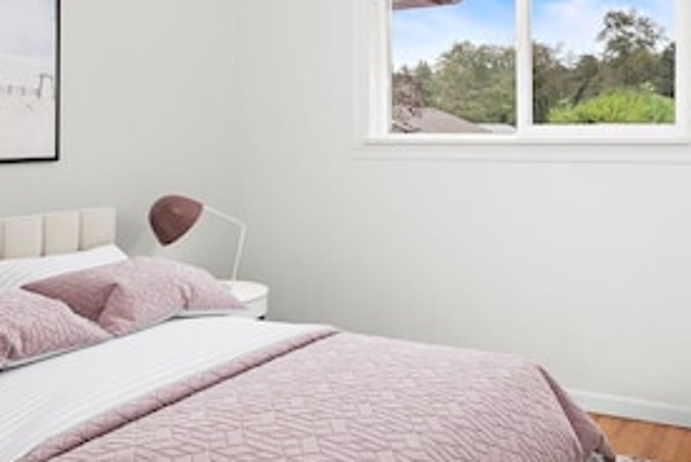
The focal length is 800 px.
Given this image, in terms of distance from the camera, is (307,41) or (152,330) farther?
(307,41)

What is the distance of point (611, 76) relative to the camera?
139 inches

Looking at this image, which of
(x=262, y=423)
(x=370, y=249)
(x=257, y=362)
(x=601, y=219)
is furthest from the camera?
(x=370, y=249)

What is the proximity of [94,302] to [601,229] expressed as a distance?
2102 mm

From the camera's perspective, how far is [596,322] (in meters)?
3.54

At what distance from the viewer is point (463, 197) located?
384cm

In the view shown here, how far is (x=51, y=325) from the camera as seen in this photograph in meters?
2.63

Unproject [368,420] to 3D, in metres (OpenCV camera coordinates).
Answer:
(0.06, 0.48, 2.11)

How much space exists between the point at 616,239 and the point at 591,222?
5.3 inches

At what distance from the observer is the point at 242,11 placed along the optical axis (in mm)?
4433

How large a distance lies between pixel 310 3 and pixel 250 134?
2.64ft

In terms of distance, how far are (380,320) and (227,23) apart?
5.97ft

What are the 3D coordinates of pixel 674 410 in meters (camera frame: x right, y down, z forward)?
(1.41, 0.76, 3.39)

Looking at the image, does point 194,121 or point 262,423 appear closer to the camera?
point 262,423

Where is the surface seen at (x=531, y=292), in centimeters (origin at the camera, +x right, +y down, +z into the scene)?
(87, 28, 370)

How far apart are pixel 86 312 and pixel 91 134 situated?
1.08 meters

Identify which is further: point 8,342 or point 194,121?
point 194,121

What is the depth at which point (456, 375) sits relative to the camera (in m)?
2.46

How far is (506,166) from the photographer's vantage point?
12.1 ft

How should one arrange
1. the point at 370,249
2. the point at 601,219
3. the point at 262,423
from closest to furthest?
the point at 262,423 < the point at 601,219 < the point at 370,249

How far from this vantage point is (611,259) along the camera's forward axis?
347 cm

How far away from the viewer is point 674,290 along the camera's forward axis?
3.33m

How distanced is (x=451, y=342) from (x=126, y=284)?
166 cm
